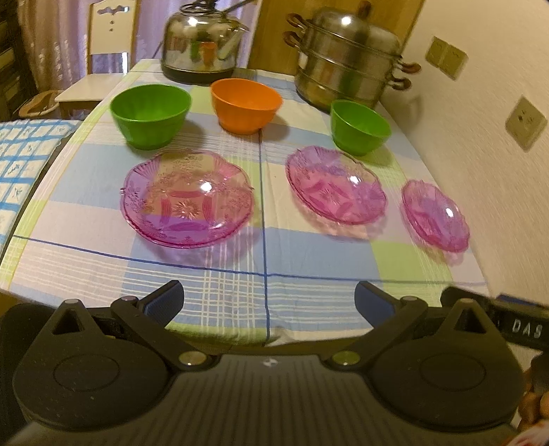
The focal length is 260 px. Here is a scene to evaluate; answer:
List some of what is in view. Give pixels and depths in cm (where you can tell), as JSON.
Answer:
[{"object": "orange bowl", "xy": [245, 104]}, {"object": "stacked steel steamer pot", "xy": [347, 56], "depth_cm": 52.8}, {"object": "chair", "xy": [111, 41], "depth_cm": 110.1}, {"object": "steel kettle", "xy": [202, 42], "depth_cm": 52.1}]

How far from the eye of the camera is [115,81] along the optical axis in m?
1.207

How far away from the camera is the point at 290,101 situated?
65.7 cm

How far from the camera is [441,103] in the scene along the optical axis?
566mm

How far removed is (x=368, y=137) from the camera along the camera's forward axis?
0.489 metres

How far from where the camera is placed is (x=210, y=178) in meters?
0.393

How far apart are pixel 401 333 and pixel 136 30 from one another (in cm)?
182.1

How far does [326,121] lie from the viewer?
627 mm

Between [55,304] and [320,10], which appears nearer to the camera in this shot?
[55,304]

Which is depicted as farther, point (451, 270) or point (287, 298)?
point (451, 270)

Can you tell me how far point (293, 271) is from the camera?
13.43 inches

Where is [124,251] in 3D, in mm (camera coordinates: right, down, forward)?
(-190, 37, 294)

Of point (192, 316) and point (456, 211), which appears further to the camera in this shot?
point (456, 211)

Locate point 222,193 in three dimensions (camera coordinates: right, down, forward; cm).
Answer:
(-7.7, -4.3, 38.3)

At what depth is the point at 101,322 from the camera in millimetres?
76

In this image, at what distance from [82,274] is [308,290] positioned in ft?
0.951

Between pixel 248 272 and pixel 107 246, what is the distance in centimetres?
19.0

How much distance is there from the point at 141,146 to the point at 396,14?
34.34 inches
